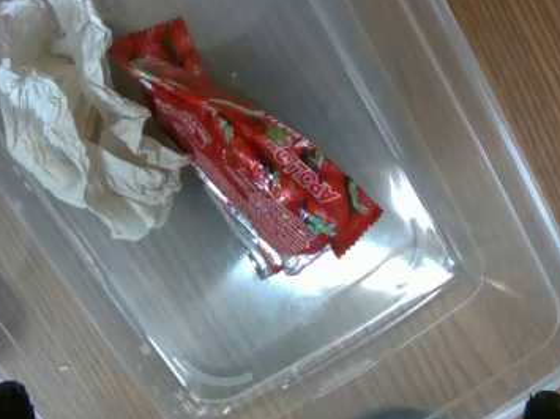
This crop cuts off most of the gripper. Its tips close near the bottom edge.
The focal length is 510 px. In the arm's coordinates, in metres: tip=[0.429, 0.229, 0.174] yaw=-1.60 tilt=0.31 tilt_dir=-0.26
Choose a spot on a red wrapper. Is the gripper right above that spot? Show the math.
Red wrapper: at (300, 210)
Where the gripper would land: (255, 250)
Error right in the picture ≈ 0.019 m
Error up in the picture ≈ 0.022 m
Picture right, in the arm's axes = (cos(yaw), sin(yaw)) = (cos(-1.60), sin(-1.60)) = (-0.029, -1.000)
Picture up, in the arm's axes = (-sin(yaw), cos(yaw)) = (1.000, -0.029)
Move = error right × picture right + error up × picture up = 0.019 × (-0.029, -1.000) + 0.022 × (1.000, -0.029) = (0.021, -0.020) m
New position = tip + move = (0.429, 0.229) + (0.021, -0.020) = (0.450, 0.209) m
Distance to move = √(0.021² + (-0.020)²) = 0.029 m
Lined up (within 0.02 m)? 0.029 ≥ 0.02, so no
